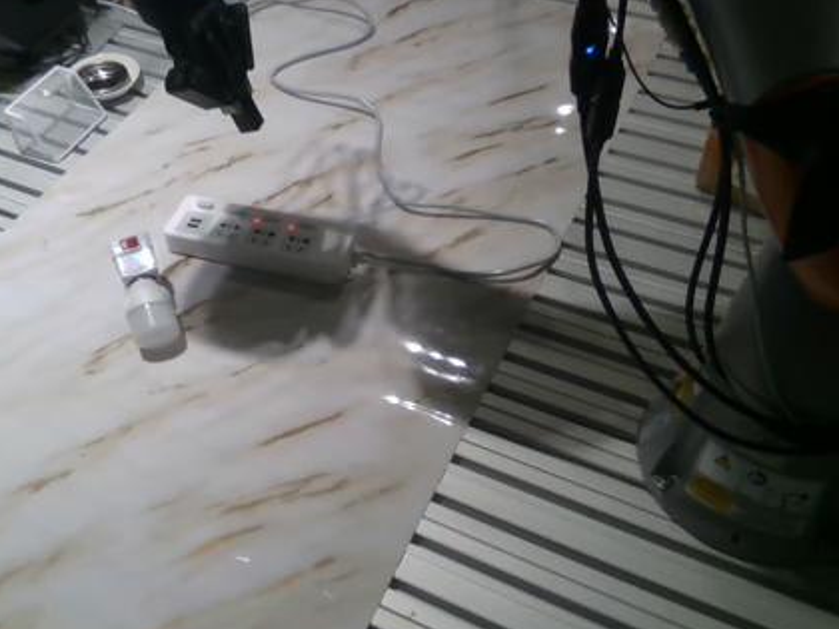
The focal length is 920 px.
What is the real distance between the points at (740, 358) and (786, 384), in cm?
3.7
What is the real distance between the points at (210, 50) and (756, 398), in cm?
51.6
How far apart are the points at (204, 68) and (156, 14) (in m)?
0.062
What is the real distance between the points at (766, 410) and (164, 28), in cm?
55.4
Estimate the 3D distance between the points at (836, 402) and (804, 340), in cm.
4.8
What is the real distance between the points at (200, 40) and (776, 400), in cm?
53.5
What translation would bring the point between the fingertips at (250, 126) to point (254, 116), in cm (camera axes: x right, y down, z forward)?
0.4, -0.8, -0.4
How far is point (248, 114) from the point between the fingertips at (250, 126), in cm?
2.3
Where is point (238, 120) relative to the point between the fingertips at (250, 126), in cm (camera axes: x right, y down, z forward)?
-0.8, -0.1, -2.3
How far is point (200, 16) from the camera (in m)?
0.776
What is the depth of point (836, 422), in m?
0.656
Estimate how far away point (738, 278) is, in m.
0.702
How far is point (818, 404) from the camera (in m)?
0.655
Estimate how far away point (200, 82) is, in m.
0.770
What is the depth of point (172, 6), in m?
0.738
